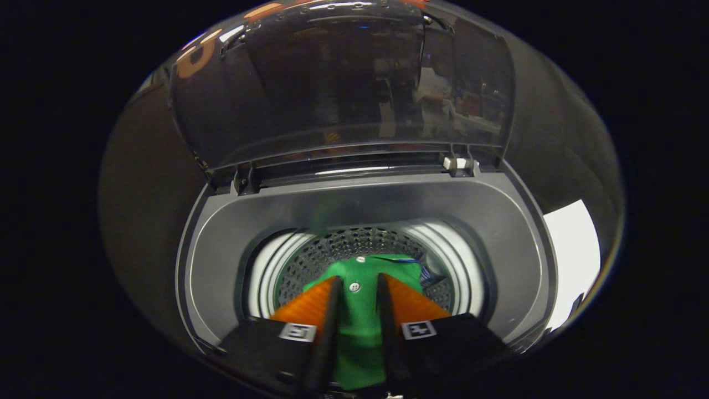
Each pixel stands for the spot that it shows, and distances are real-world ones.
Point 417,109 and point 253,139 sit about 0.173 meters from each other.
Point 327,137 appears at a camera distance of 0.167 meters.
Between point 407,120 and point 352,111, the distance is 0.053 meters.
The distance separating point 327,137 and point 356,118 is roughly 0.037 meters.
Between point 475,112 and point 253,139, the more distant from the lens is point 253,139.
